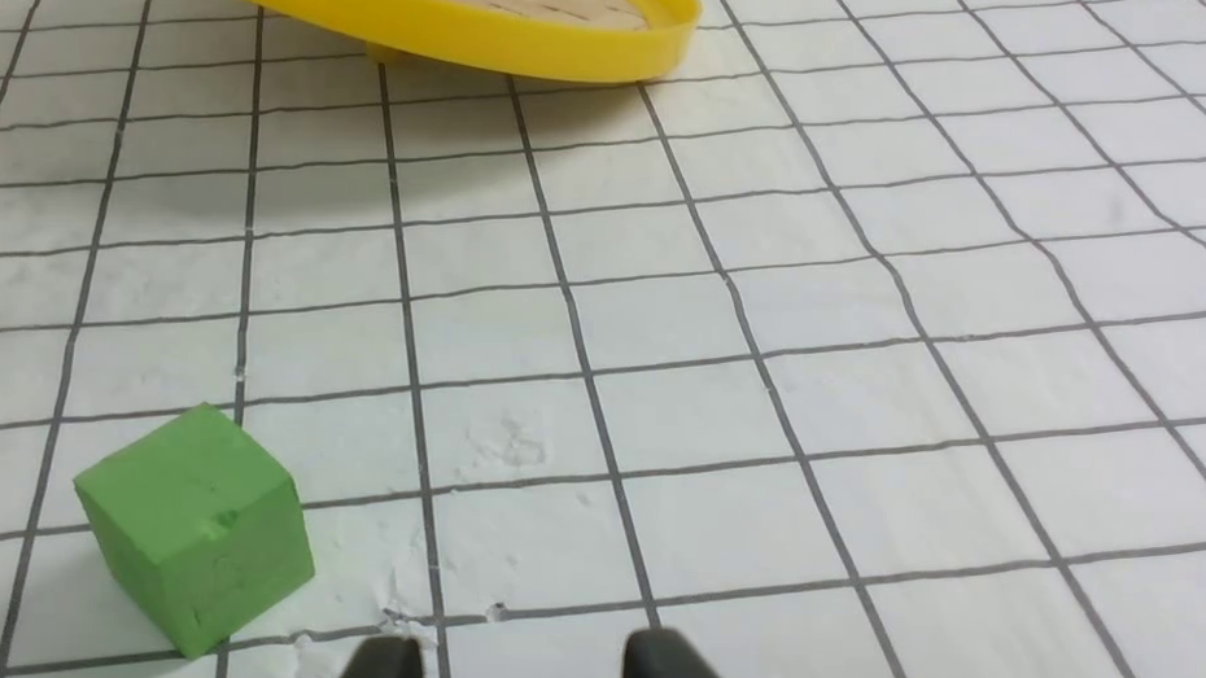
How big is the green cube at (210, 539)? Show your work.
Real size ≈ 4.6 cm
Edge pixels: (141, 440), (262, 612)
Size in the image = sqrt((262 - 141)^2 + (612 - 440)^2) = 210 px
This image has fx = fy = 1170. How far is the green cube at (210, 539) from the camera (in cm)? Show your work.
Distance = focal length * real size / size in the image = 1170 * 4.6 / 210 = 25.6 cm
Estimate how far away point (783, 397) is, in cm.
31.0
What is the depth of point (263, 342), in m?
0.334
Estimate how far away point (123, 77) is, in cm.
45.4
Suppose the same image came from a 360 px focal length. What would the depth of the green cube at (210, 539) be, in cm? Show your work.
Distance = focal length * real size / size in the image = 360 * 4.6 / 210 = 7.9 cm
